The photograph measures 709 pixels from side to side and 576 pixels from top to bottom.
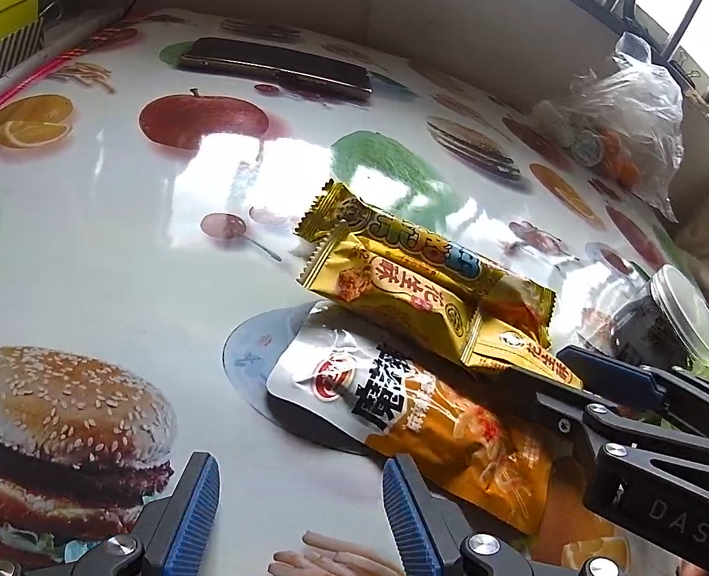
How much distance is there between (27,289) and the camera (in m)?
0.129

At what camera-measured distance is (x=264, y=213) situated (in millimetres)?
199

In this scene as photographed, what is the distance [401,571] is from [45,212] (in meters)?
0.211

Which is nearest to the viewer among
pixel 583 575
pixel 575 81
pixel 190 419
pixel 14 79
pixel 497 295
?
pixel 583 575

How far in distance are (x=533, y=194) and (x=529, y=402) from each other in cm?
24.0

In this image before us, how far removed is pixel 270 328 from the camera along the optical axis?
0.517 ft

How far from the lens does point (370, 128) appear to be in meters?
0.300

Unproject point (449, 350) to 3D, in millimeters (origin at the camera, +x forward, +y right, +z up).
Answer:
(165, 38, -24)

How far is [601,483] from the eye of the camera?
0.095m

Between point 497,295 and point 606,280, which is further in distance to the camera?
point 606,280

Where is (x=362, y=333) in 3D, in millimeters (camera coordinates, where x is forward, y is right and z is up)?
(165, 3, -18)

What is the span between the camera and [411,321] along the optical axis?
0.548 ft

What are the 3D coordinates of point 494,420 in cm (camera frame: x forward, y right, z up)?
(15.6, 5.7, -5.0)

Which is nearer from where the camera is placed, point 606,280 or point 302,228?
point 302,228

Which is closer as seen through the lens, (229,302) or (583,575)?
(583,575)

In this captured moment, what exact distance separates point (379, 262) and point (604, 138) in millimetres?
476

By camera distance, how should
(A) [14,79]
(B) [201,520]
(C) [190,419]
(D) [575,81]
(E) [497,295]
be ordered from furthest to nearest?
1. (D) [575,81]
2. (A) [14,79]
3. (E) [497,295]
4. (C) [190,419]
5. (B) [201,520]

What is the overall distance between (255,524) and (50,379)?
0.085m

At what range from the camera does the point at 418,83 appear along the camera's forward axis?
429mm

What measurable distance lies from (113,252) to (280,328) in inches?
3.08

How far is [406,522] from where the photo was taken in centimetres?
8.9

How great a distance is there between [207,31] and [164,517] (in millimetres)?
460

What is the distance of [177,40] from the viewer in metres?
0.337
